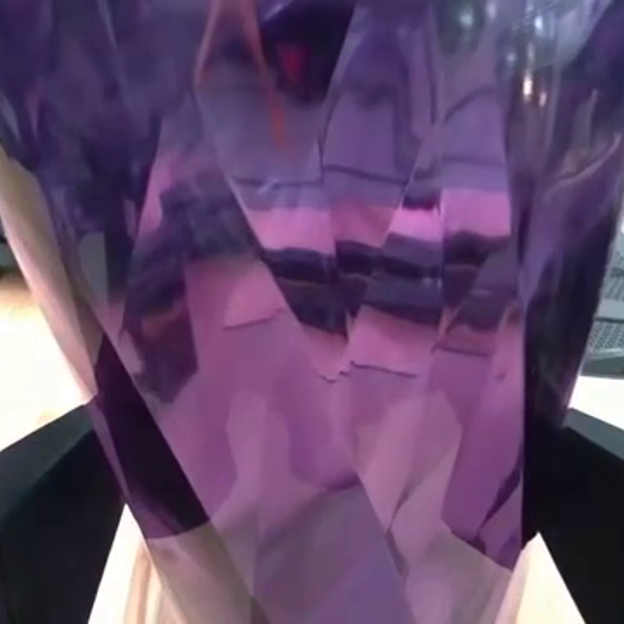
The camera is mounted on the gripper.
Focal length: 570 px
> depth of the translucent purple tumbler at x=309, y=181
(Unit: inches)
2.3
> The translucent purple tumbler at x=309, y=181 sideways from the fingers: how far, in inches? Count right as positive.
-0.3
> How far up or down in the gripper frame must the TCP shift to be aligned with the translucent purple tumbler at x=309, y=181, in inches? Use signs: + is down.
-1.9
